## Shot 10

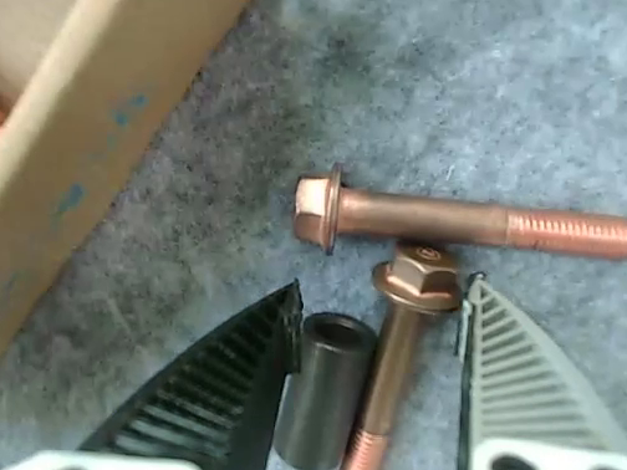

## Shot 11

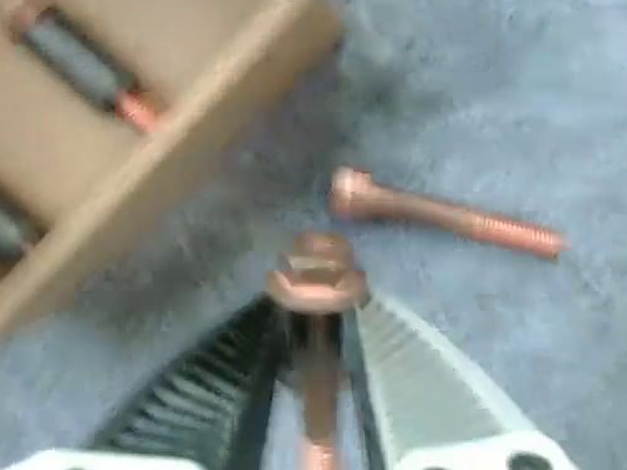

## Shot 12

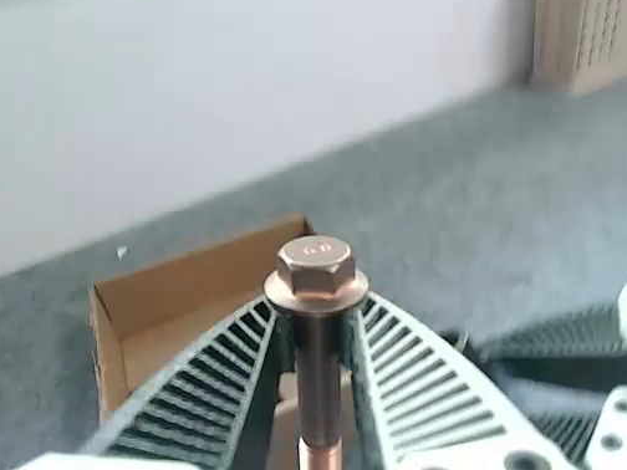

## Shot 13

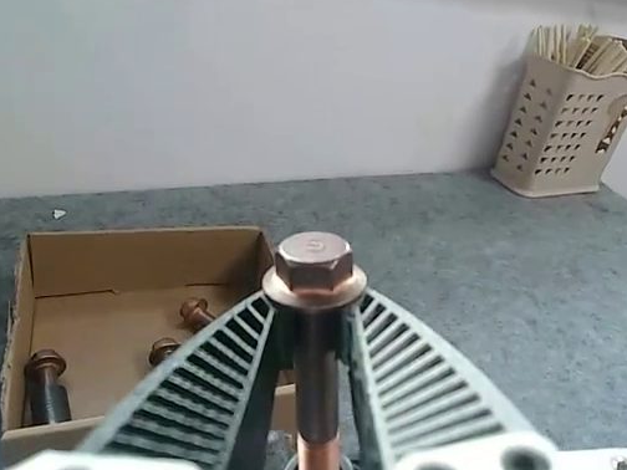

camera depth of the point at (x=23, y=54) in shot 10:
14.8 cm
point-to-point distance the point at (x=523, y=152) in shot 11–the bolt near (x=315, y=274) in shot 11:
10.9 cm
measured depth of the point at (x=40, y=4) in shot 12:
40.3 cm
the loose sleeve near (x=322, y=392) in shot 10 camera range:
14.2 cm
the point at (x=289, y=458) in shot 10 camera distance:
14.8 cm
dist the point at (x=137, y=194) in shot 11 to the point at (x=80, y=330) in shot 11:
8.7 cm
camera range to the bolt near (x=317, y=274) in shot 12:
11.8 cm
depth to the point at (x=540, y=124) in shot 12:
57.7 cm
